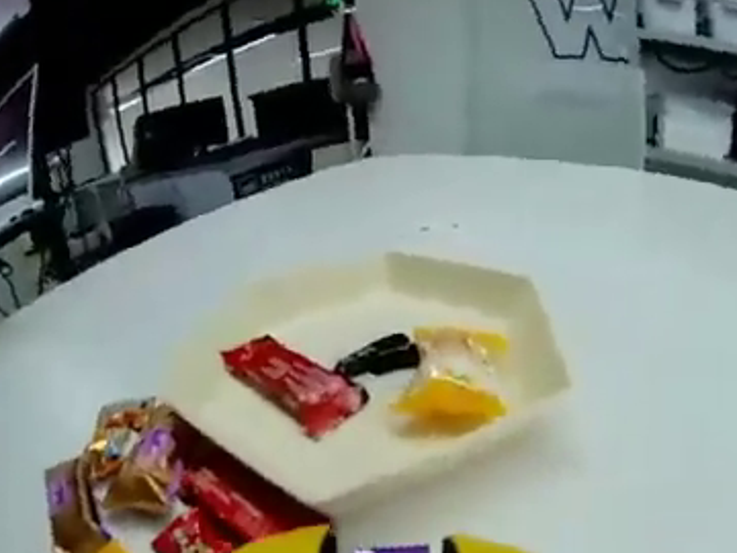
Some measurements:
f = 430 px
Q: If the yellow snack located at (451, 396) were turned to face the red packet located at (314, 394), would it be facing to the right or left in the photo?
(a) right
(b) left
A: b
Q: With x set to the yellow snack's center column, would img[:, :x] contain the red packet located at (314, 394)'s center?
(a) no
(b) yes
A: b
